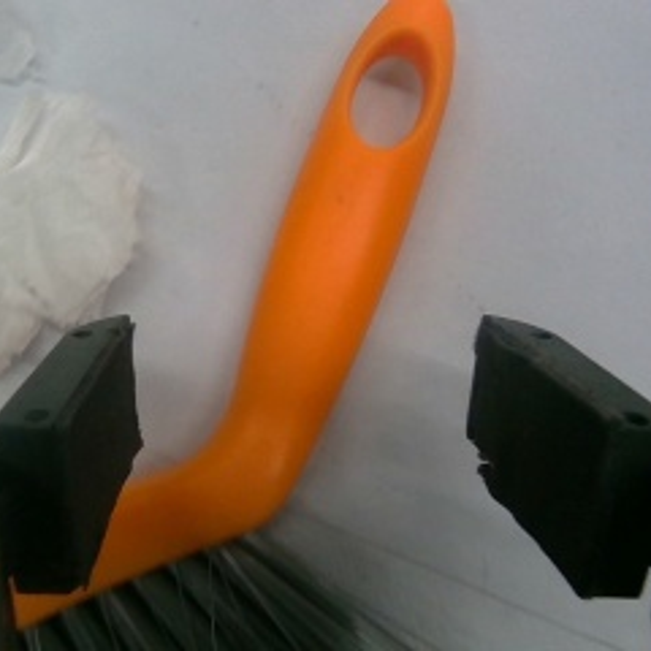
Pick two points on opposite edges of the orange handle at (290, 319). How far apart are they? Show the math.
Actual size ≈ 12.6 cm
Opposite edges: (133, 575), (452, 58)
Apparent size = √((452 − 133)² + (575 − 58)²) = 607 px
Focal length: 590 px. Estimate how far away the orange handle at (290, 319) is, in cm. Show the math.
Distance from the camera = focal length × actual size ÷ apparent size = 590 × 12.6 ÷ 607 = 12.2 cm
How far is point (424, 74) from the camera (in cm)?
12.3
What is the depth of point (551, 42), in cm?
13.3
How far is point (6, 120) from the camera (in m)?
0.138
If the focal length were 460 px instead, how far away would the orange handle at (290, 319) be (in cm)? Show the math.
Distance from the camera = focal length × actual size ÷ apparent size = 460 × 12.6 ÷ 607 = 9.5 cm
